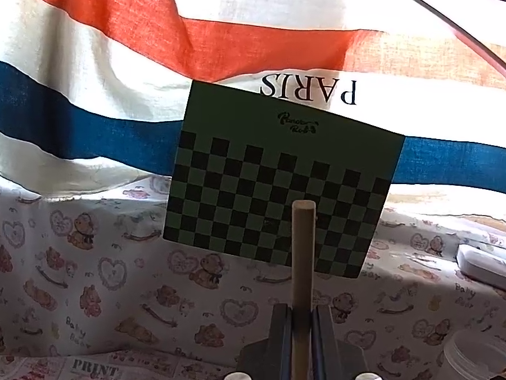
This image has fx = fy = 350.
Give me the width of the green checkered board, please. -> 17.2 cm.
